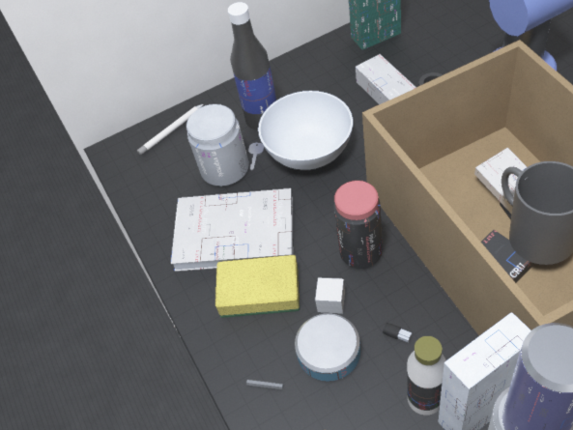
Check if the bowl located at (x=305, y=129) is closer to camera than the jar located at (x=358, y=224).
no
What's the z-distance of the mug located at (x=549, y=196) from the camera, in m?
0.976 meters
The plug located at (x=396, y=332) closer than 1.8 meters to the lens?
yes
How far is the spot at pixel (x=297, y=91) located from the bowl located at (x=305, y=129), in m?
0.103 meters
